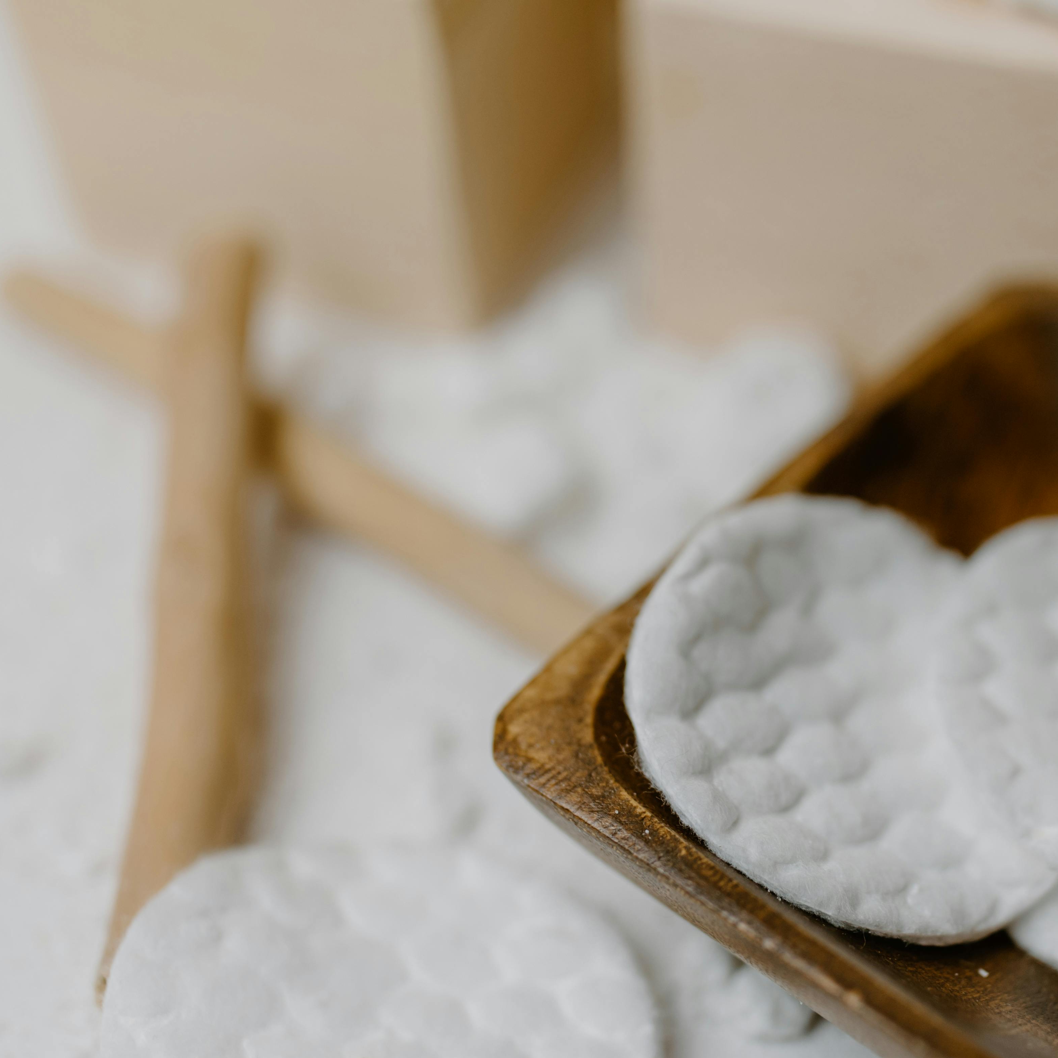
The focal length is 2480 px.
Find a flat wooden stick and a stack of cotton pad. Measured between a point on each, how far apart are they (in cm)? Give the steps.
Flat wooden stick: at (197, 596), depth ≈ 29.3 cm
Stack of cotton pad: at (1036, 734), depth ≈ 25.7 cm
Difference across the image ≈ 9.7 cm
Depth difference = 29.3 − 25.7 = 3.6 cm
Distance = √(difference across the image² + depth difference²) = √(9.7² + 3.6²) = 10.3 cm
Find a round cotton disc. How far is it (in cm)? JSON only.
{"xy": [376, 1056], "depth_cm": 24.8}
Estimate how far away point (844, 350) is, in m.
0.344
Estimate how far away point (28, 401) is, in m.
0.333
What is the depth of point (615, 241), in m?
0.366
